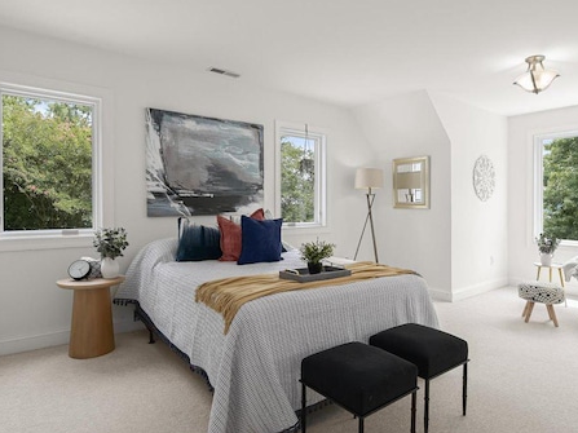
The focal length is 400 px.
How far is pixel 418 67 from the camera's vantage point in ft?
12.6

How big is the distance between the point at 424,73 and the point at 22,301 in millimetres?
4193

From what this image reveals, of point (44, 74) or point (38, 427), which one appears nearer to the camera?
point (38, 427)

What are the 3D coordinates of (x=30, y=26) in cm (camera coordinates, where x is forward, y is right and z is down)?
(310, -199, -147)

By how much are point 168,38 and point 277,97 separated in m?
1.67

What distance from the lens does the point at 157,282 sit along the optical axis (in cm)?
316

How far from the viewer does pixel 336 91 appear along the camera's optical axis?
15.3 ft

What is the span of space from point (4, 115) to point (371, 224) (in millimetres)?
4189

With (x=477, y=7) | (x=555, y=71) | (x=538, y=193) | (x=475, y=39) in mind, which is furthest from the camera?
(x=538, y=193)

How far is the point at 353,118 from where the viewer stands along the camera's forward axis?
555 cm

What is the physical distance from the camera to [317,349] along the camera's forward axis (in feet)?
7.29

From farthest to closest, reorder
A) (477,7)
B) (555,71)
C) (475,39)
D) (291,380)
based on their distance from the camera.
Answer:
1. (555,71)
2. (475,39)
3. (477,7)
4. (291,380)

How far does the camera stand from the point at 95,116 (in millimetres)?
3613

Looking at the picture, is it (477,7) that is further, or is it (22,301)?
(22,301)

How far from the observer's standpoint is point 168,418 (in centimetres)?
231

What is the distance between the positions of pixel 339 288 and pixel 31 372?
7.46 feet

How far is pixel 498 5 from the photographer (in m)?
2.59

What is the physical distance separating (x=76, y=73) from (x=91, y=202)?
44.3 inches

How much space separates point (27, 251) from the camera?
130 inches

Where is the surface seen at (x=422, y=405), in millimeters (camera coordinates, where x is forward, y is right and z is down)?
(2398, 808, 1137)

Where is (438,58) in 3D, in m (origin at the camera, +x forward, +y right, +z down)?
(3.59, 1.39, -1.46)

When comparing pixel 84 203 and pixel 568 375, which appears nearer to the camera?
pixel 568 375

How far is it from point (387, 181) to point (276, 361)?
158 inches
